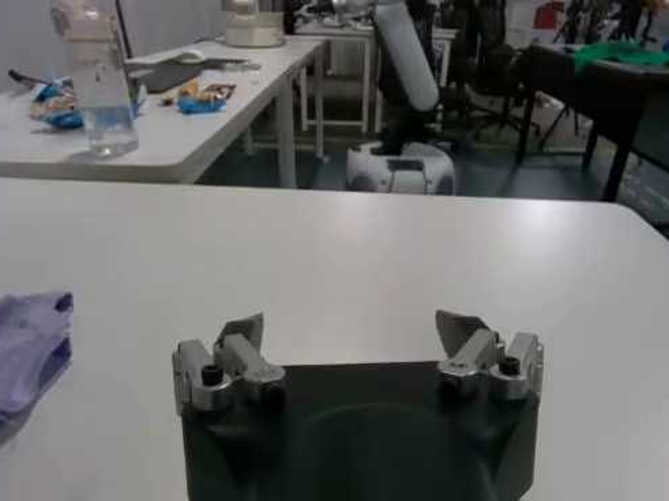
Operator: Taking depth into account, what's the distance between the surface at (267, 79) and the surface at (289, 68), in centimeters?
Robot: About 30.8 centimetres, straight-line.
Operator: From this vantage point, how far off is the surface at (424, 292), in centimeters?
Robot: 39.0 centimetres, roughly.
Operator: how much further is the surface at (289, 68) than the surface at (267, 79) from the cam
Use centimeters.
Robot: It's 27.1 centimetres deeper.
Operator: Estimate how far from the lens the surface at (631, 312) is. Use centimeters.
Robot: Close to 36.0 centimetres.
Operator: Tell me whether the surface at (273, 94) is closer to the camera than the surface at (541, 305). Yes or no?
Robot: no
